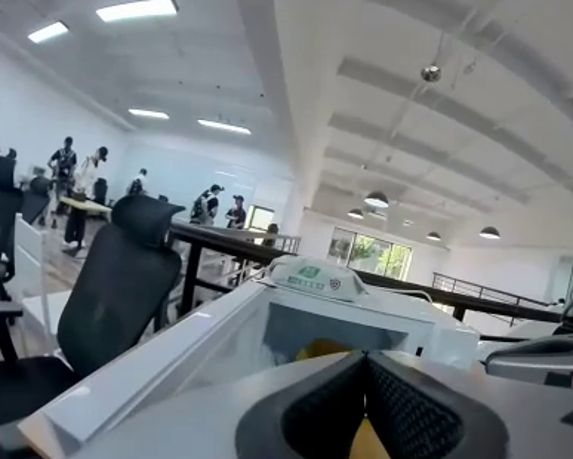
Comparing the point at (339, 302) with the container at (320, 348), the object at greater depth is the container at (320, 348).
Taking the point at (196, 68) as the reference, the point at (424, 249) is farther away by 1.40 m.
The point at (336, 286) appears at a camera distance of 0.39 m.
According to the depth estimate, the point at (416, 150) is 3.87 m from the camera.
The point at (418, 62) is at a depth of 2.23 m.
